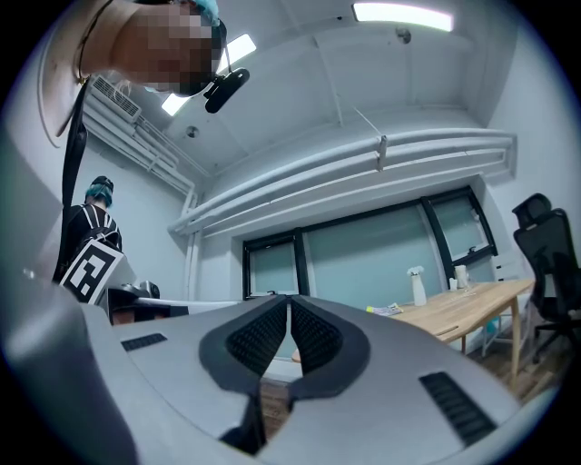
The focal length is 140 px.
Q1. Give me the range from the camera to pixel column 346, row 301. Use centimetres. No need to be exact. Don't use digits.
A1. one hundred thirty-one centimetres

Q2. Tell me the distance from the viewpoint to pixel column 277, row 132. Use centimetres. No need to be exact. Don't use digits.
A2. one hundred eighty centimetres

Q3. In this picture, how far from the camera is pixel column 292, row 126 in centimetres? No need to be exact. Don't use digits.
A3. one hundred seventy-four centimetres

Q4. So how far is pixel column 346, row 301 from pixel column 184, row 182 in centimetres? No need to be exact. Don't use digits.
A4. two hundred eighty-one centimetres

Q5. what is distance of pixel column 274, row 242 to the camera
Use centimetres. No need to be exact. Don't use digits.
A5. one hundred eighty-one centimetres

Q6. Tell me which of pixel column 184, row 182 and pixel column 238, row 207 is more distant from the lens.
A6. pixel column 184, row 182

